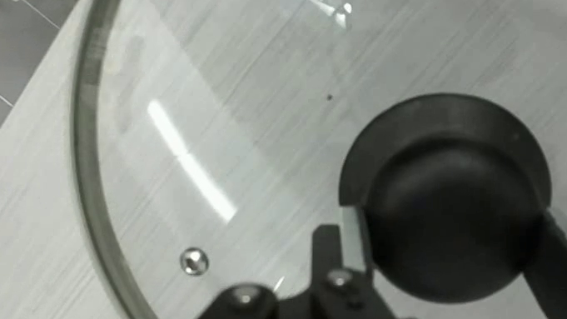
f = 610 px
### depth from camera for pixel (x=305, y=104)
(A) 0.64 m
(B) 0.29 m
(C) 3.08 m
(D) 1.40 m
B

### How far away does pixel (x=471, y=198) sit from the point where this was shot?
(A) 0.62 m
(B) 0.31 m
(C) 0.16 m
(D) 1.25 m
C

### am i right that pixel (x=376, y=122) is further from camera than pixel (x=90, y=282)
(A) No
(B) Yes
A

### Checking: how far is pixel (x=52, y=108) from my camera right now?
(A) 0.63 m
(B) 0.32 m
B

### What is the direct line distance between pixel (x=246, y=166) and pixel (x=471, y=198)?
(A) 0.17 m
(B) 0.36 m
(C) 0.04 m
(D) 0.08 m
A

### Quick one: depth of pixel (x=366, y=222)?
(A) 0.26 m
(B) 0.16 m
B

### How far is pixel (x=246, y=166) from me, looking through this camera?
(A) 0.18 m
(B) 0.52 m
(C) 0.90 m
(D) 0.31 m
D

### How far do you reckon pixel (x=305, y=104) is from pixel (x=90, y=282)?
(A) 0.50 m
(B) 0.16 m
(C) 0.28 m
B

